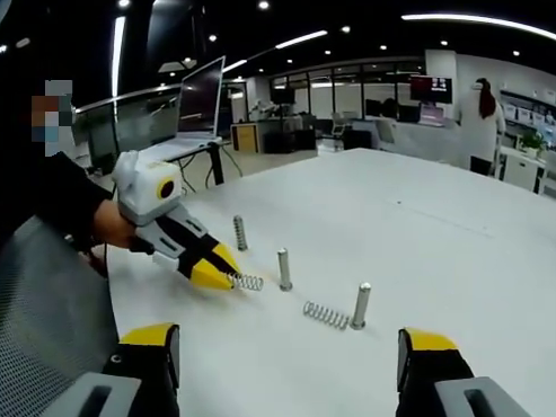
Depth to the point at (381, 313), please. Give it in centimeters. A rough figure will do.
23 cm
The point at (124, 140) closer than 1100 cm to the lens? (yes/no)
yes
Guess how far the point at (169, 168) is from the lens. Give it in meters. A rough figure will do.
0.25 m
